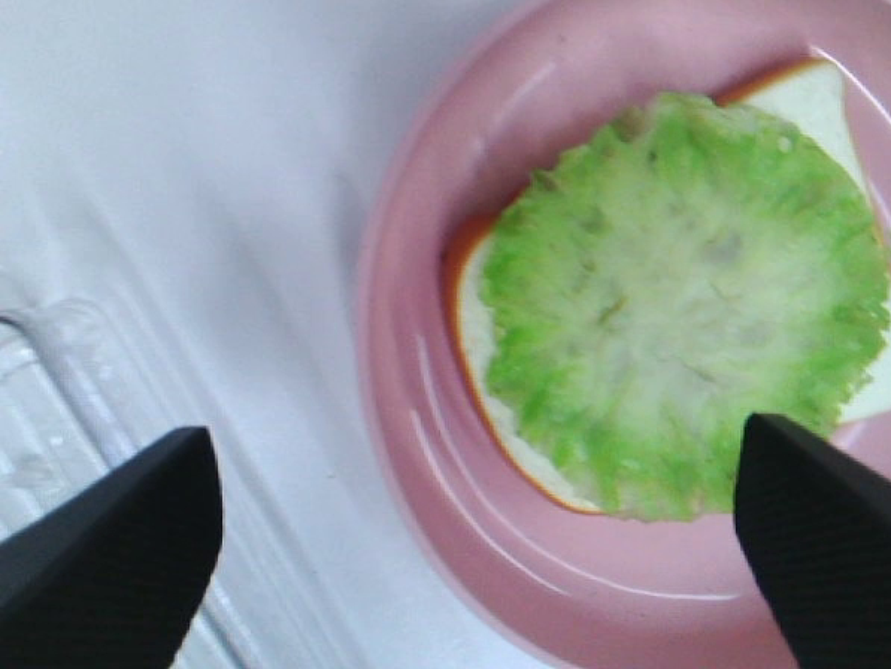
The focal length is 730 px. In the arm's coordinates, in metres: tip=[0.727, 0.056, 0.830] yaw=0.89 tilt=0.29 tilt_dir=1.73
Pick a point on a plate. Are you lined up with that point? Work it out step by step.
Plate: pixel (591, 590)
Where the gripper would land: (405, 342)
Error right in the image ≈ 0.061 m
Error up in the image ≈ -0.083 m
Image right, in the arm's axes = (cos(yaw), sin(yaw)) = (cos(0.89), sin(0.89)) = (0.629, 0.777)
Image up, in the arm's axes = (-sin(yaw), cos(yaw)) = (-0.777, 0.629)
Move = error right × image right + error up × image up = 0.061 × (0.629, 0.777) + (-0.083) × (-0.777, 0.629) = (0.103, -0.005) m
Goal = tip + move = (0.727, 0.056) + (0.103, -0.005) = (0.830, 0.051) m
Length of the move = √(0.103² + (-0.005)²) = 0.103 m
Lined up (within 0.02 m)? 0.103 ≥ 0.02, so no
